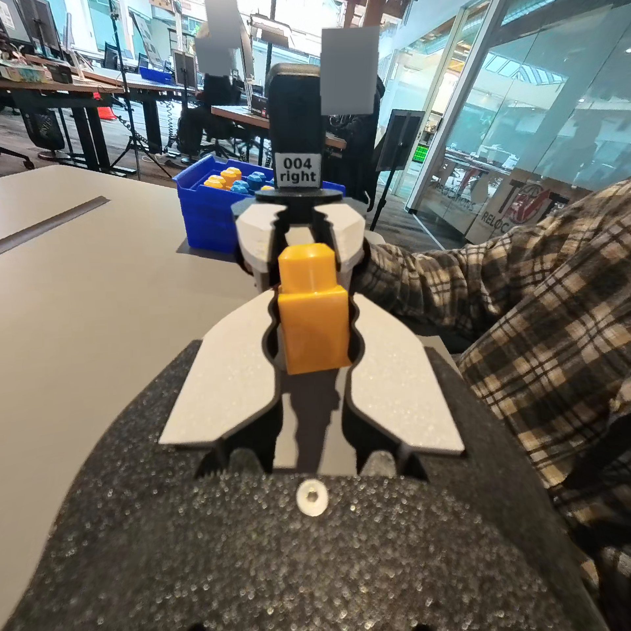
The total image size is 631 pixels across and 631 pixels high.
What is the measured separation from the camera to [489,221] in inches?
114.07

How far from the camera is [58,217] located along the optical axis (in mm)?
412

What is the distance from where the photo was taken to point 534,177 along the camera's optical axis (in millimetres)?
2481

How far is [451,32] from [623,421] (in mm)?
5470

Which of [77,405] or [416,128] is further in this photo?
[416,128]

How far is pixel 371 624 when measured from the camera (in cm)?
3.7

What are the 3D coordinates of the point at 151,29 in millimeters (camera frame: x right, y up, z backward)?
(-2608, 4555, -4215)

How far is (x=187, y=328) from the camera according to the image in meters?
0.294

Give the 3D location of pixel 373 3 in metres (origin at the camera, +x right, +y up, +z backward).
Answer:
(0.602, 3.255, -2.764)

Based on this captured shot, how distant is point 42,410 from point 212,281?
0.220m

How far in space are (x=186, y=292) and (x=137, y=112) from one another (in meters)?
5.912

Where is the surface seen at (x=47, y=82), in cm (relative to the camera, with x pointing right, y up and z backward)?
(-162.4, 141.1, -160.2)

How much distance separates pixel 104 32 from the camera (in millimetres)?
4354

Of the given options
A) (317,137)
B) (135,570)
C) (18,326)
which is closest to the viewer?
(135,570)

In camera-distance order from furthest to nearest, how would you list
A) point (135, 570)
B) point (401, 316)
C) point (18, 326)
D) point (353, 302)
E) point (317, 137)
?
point (401, 316) > point (18, 326) > point (317, 137) > point (353, 302) > point (135, 570)

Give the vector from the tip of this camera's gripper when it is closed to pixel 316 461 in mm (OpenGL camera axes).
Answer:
(2, -128, -70)

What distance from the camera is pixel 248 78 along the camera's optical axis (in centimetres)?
175.1

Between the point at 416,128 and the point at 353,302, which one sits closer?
the point at 353,302

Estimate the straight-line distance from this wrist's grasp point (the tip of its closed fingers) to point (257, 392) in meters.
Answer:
0.078

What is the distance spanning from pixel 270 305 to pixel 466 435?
8.1cm

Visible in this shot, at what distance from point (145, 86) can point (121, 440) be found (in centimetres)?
370.2

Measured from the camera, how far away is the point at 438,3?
413.8 cm

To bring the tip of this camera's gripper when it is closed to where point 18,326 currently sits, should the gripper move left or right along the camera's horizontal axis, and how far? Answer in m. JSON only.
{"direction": "left", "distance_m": 0.279}

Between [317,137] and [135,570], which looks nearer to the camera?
[135,570]

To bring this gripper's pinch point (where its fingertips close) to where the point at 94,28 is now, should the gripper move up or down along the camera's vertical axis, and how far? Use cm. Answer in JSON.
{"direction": "up", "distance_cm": 463.8}

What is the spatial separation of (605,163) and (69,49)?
414.5cm

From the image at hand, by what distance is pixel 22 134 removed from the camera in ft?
9.583
